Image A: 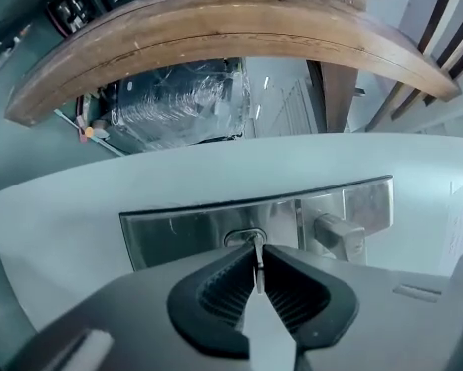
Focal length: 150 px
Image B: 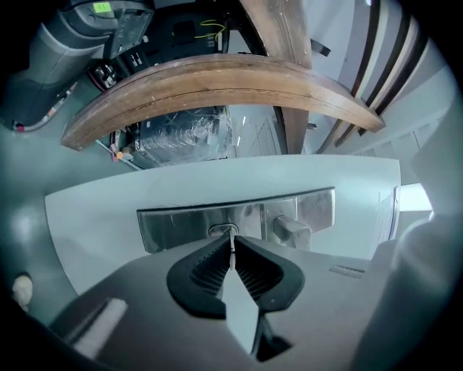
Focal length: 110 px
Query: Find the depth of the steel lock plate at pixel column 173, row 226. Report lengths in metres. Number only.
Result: 0.144
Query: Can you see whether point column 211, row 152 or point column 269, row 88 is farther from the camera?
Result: point column 211, row 152
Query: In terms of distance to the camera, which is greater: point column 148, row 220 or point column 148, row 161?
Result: point column 148, row 161
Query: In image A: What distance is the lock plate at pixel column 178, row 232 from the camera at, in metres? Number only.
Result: 0.141
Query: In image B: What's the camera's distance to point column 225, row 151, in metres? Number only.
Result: 1.039
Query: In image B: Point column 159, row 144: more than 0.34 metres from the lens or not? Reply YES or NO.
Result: YES
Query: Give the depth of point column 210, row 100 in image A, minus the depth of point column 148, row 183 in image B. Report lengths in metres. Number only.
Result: 0.587
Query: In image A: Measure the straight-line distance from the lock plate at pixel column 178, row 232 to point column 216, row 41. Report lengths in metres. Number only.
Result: 0.410
